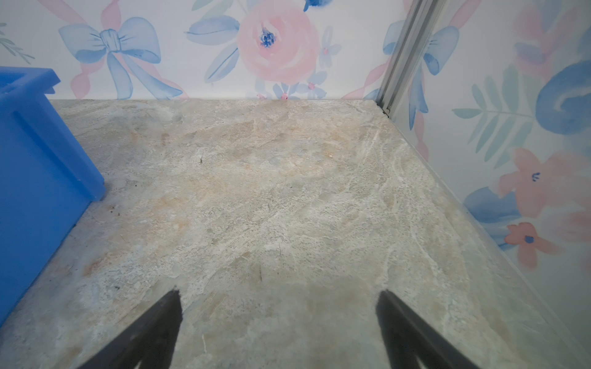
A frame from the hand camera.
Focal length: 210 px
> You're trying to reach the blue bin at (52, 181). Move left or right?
Left
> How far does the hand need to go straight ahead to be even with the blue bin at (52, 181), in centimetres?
9.9 centimetres
